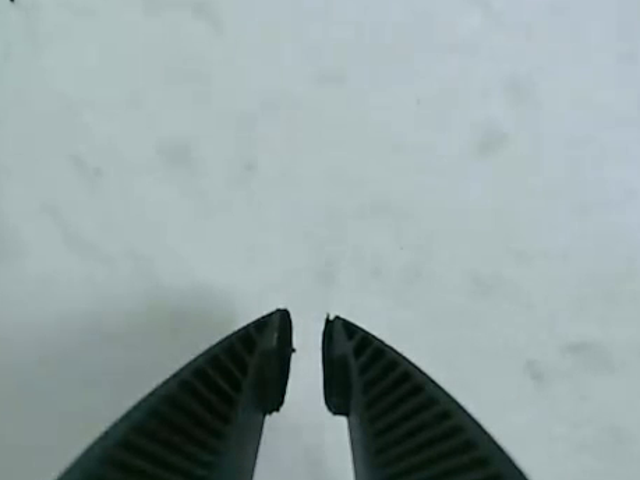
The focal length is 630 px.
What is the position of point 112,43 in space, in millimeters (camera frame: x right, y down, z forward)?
(-54, -51, 168)

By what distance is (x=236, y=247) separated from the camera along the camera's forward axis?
0.556 feet

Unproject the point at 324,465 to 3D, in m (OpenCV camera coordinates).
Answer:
(0.001, 0.063, 0.173)

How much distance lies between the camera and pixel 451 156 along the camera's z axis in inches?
7.11

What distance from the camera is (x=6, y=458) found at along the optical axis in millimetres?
161

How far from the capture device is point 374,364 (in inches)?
4.59

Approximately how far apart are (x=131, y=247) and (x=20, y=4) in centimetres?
6.8

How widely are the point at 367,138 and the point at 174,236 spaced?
58 millimetres

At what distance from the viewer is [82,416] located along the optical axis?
166 millimetres

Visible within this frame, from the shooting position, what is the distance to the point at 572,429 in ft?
0.615

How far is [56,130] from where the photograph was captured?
0.167m

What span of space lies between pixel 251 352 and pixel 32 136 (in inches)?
3.55

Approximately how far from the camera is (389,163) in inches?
6.91

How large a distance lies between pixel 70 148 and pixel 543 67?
0.134 m

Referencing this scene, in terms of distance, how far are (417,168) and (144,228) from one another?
7.7cm

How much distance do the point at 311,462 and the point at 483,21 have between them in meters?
0.134

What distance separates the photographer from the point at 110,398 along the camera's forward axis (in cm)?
16.7

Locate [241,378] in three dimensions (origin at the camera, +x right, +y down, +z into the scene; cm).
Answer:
(-1.4, 2.5, 11.4)
